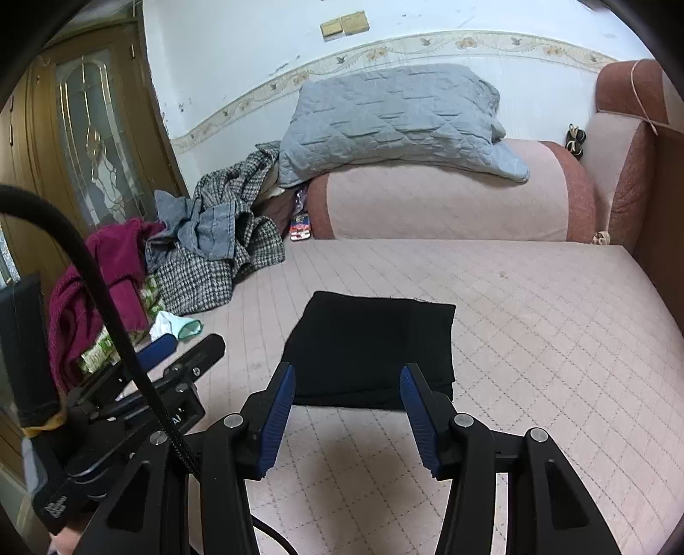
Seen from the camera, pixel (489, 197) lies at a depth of 50.0 centimeters.
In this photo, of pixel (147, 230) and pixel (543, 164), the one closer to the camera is pixel (543, 164).
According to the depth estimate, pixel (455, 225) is 56.9 centimeters from the camera.
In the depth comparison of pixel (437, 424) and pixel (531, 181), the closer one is pixel (437, 424).
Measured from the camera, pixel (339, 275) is 53.5 centimeters away.
